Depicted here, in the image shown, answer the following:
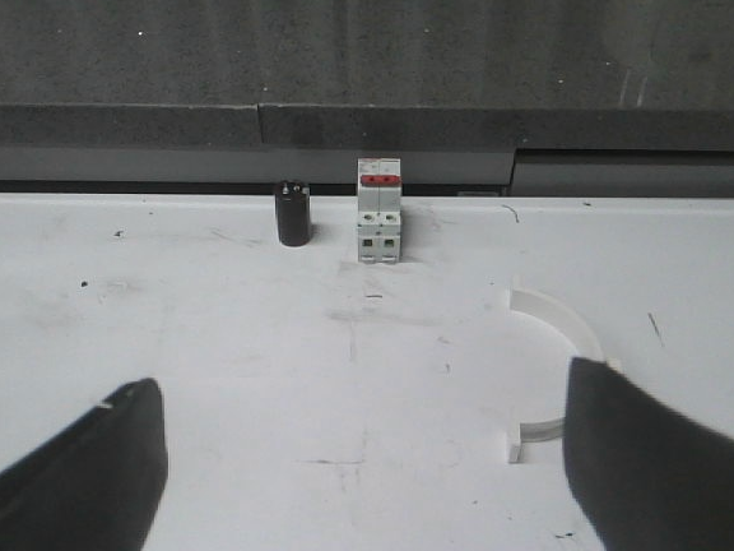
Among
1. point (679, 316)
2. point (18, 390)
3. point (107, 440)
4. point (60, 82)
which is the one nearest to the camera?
point (107, 440)

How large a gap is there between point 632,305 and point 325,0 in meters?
0.472

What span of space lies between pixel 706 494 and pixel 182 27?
2.235 feet

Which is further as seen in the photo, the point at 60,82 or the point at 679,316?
the point at 60,82

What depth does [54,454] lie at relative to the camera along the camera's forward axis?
0.087m

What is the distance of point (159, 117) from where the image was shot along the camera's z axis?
532 mm

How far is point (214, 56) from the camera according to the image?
1.955 ft

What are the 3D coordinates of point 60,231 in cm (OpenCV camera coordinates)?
(-27.1, -3.9, 55.4)

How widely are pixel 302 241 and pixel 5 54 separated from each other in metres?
0.352

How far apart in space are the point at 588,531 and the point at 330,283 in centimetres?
25.1

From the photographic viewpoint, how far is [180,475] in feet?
1.262

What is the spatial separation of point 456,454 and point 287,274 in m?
0.203

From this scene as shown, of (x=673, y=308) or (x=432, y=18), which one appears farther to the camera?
(x=432, y=18)

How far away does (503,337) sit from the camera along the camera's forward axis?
18.32 inches

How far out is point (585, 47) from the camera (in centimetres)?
60.8

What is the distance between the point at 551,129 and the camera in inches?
20.89

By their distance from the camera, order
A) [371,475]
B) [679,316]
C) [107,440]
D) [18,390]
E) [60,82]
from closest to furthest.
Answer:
[107,440], [371,475], [18,390], [679,316], [60,82]

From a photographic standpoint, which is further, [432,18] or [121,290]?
[432,18]

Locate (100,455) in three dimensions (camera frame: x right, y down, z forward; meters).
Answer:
(-0.038, 0.026, 0.091)

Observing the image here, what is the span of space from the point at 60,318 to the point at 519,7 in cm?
56.2

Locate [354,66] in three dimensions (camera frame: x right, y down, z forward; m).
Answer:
(-0.011, -0.194, 0.578)

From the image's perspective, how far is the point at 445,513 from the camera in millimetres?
367

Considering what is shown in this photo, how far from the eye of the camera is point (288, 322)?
1.561 feet
